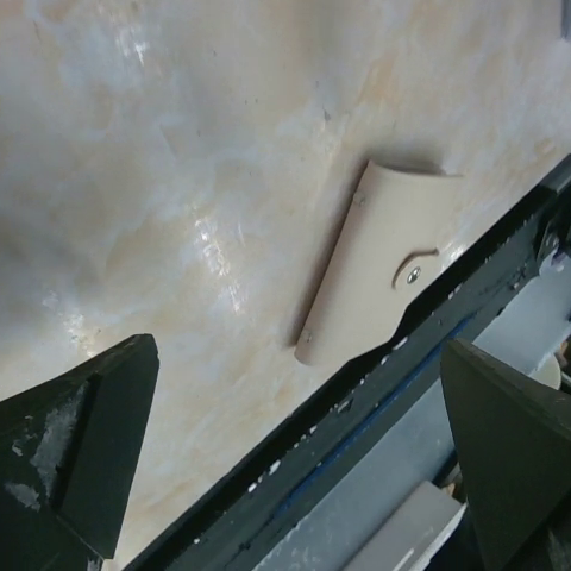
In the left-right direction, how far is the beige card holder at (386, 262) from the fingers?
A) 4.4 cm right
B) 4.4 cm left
A)
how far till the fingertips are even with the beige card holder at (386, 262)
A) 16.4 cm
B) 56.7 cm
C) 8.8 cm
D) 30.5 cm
C)
